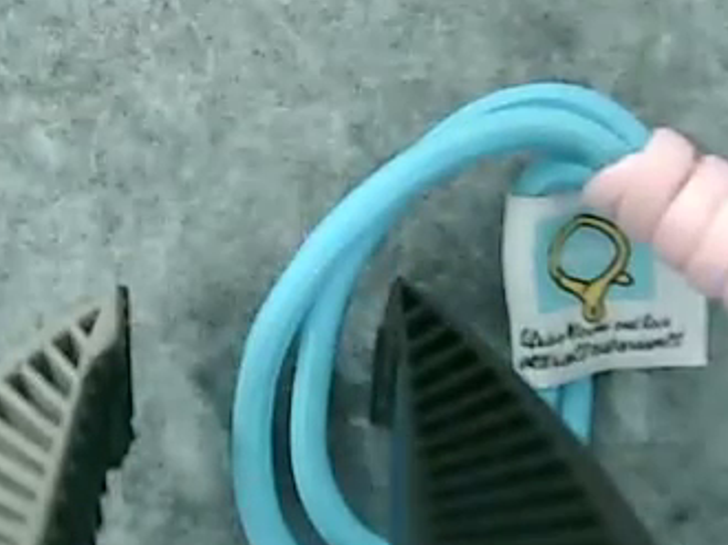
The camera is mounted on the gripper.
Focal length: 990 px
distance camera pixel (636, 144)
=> About 12.7 cm
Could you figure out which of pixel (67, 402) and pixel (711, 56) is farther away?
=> Pixel (711, 56)
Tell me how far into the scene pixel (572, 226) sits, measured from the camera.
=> About 14.7 cm
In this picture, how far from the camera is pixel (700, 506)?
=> About 14.6 cm
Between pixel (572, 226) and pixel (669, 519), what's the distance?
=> About 4.2 cm
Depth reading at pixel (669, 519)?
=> About 14.5 cm
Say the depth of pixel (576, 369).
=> About 14.6 cm
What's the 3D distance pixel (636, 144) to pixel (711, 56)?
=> About 3.6 cm
